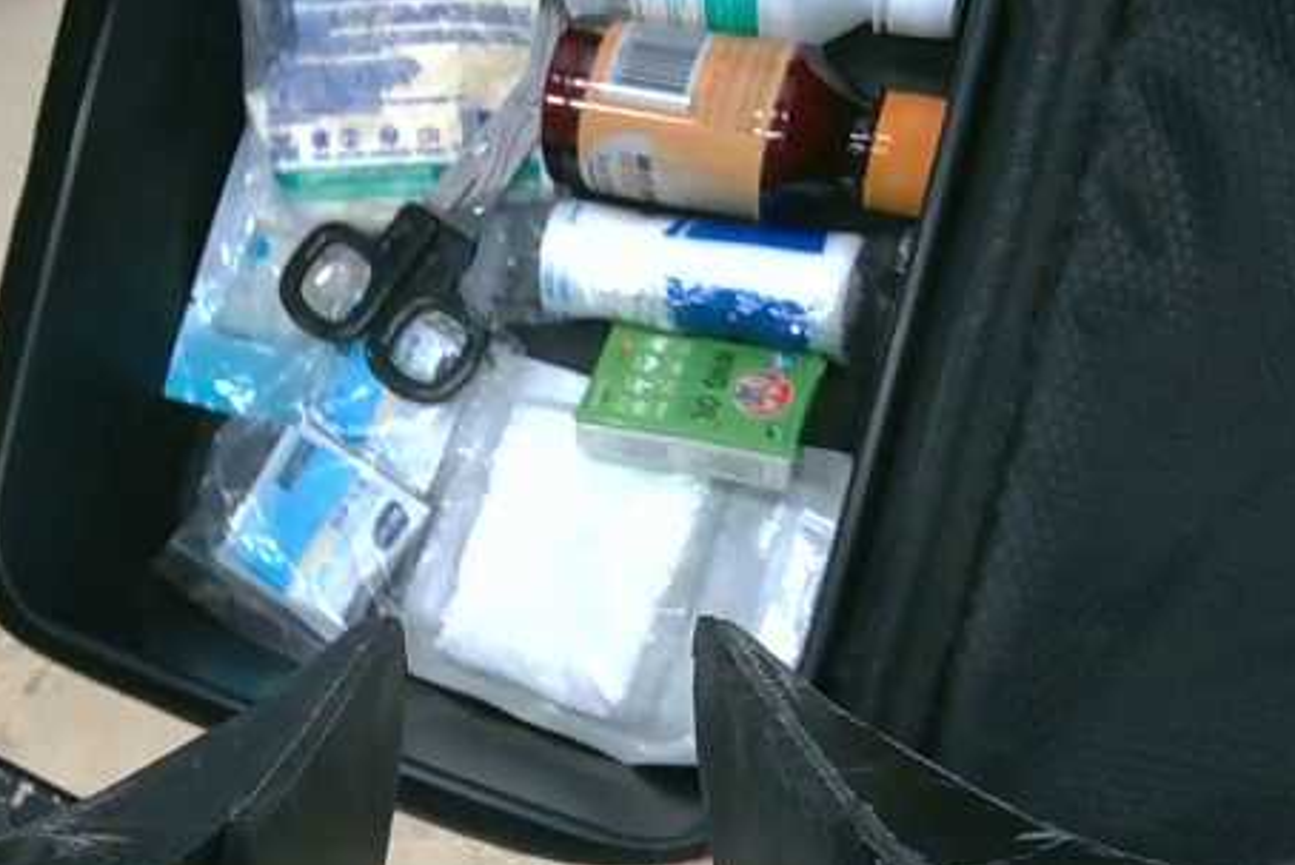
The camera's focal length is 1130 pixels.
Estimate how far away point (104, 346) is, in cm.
31.4
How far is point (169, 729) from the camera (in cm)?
37.0
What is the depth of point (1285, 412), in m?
0.208
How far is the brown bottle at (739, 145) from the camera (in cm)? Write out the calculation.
Real span ≈ 4.2 cm
Edges: (730, 216), (753, 38)
Span in the image = √((753 − 730)² + (216 − 38)²) = 179 px
Depth = focal length × real span / span in the image = 1130 × 4.2 / 179 = 26.5 cm
